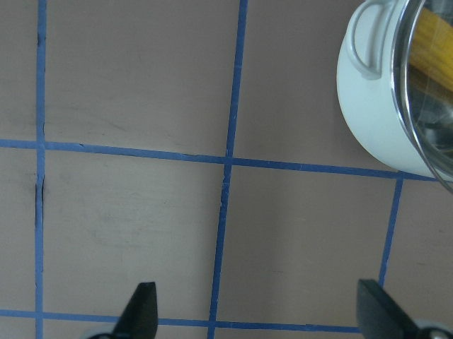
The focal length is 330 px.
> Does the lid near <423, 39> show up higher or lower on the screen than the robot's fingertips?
Higher
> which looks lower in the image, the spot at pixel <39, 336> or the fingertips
The spot at pixel <39, 336>
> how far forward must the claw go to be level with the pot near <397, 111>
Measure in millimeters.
138 mm
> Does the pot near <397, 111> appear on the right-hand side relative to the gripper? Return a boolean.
True
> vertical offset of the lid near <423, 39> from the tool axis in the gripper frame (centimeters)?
17.3 cm up
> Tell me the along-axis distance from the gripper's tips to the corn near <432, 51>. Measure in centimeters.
19.6 cm
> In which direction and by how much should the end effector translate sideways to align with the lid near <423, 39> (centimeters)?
18.8 cm right
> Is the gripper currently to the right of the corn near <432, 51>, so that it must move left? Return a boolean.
False
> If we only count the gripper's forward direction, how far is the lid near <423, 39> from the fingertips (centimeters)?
19.2 cm
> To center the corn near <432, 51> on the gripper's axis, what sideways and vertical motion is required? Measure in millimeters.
200 mm right, 162 mm up
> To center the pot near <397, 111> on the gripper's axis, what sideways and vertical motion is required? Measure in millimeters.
137 mm right, 96 mm up
